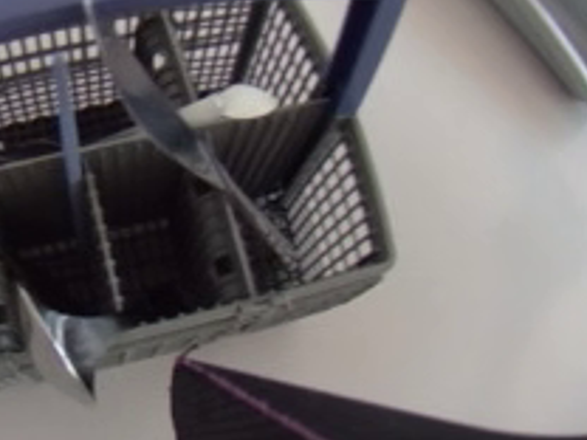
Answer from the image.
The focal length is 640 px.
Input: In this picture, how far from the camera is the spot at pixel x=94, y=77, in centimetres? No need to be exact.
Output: about 31 cm
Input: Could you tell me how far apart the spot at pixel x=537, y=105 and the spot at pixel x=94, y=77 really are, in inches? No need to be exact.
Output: about 13 in
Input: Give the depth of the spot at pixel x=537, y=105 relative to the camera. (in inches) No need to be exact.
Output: about 18 in
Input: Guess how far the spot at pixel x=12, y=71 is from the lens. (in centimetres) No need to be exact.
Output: about 29 cm
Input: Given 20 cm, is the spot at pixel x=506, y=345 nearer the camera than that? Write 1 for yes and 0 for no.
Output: 0
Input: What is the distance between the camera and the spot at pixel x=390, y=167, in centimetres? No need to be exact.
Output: about 40 cm
